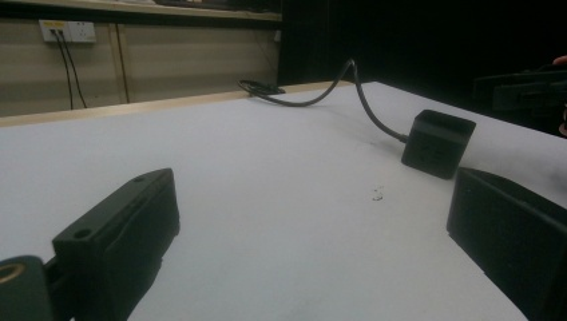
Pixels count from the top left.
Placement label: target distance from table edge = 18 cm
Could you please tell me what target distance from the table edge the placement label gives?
The placement label gives a target distance of 18 cm from the table edge.
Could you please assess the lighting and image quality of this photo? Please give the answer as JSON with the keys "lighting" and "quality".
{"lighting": "dim, with very dark areas in the background", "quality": "somewhat grainy and soft, but the main objects are recognisable"}
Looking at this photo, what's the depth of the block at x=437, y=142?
31.2 centimeters
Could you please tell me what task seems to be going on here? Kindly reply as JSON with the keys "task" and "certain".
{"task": "possibly approaching a small black box-shaped object with a cable using an open gripper", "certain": false}
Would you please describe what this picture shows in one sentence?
Between the open dark jaws of a gripper, a white tabletop is visible with a black box-shaped object attached to a black cable, and a wall with a power outlet is in the background.
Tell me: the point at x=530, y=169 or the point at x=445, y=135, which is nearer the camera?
The point at x=445, y=135
